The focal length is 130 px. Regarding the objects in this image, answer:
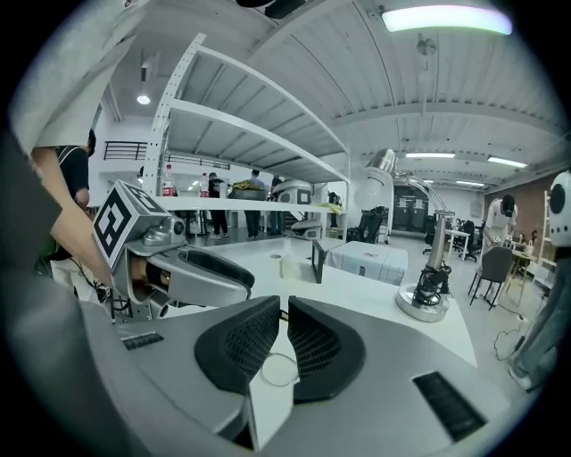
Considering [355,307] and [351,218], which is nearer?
[355,307]

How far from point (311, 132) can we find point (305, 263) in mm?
1380

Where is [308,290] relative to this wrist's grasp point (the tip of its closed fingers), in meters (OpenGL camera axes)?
(0.073, -0.128, -0.259)

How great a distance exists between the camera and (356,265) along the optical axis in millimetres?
939

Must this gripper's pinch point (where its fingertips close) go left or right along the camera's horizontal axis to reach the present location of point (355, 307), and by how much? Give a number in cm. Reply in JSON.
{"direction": "right", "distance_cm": 18.0}

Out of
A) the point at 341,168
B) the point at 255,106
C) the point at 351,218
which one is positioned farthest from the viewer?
the point at 351,218

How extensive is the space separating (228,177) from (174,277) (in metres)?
5.928

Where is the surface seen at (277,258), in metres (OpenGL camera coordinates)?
(-0.039, -0.143, -0.621)

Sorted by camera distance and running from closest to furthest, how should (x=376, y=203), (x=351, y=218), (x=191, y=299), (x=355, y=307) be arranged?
(x=191, y=299)
(x=376, y=203)
(x=355, y=307)
(x=351, y=218)

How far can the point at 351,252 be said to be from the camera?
1089 millimetres

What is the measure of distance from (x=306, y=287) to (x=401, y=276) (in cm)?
77.1

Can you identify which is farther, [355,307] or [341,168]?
[341,168]

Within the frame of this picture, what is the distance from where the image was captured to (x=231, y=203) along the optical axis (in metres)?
0.600

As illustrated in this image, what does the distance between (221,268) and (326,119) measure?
3.120 meters

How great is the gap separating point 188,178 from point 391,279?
6.810 m

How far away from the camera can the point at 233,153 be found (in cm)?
96.8

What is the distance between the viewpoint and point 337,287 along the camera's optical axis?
1.229 ft

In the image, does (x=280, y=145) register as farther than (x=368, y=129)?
No

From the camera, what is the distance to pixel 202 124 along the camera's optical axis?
0.546 meters

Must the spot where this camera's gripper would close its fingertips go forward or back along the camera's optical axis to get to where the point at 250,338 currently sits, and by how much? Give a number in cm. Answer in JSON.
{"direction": "back", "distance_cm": 4.1}

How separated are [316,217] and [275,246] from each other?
1081mm

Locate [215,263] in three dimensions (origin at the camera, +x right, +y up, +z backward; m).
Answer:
(-0.092, -0.047, -0.162)

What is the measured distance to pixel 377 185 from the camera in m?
0.211

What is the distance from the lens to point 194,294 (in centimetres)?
9.9

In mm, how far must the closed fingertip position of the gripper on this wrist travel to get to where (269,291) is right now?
286

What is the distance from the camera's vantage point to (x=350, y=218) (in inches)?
191.21

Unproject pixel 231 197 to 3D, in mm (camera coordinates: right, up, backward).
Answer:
(-432, 243, -1025)
